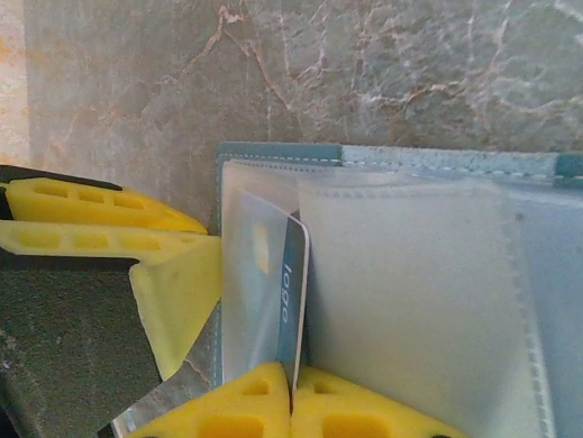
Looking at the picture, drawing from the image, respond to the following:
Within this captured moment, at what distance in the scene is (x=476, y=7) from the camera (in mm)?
68

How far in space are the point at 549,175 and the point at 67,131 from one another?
34.2cm

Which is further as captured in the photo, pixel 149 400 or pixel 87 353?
pixel 149 400

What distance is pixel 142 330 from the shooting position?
0.353 feet

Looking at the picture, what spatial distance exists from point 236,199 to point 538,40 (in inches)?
3.24

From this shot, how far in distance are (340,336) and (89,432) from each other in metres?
0.073

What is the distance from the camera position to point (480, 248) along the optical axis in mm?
64

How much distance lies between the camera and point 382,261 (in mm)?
77

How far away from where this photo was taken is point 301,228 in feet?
0.299

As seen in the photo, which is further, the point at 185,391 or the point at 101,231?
the point at 185,391

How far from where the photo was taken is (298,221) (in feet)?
0.305

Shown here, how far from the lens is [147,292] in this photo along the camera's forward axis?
105 mm

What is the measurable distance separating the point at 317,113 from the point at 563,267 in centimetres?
6.1

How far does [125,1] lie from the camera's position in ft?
0.658

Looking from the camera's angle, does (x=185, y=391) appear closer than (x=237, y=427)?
No

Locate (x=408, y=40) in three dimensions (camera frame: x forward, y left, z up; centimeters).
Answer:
(7.9, -2.1, 3.2)

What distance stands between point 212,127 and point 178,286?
0.182 ft

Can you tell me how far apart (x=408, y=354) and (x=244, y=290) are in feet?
0.191

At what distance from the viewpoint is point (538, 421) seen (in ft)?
0.197

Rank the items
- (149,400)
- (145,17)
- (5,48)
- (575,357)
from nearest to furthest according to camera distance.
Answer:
(575,357)
(145,17)
(149,400)
(5,48)

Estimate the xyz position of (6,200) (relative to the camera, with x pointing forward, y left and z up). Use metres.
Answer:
(0.127, 0.083, 0.005)

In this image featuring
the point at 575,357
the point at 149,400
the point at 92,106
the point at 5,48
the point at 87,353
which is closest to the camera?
the point at 575,357

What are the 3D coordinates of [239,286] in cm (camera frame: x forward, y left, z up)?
(12.4, 1.5, -1.9)
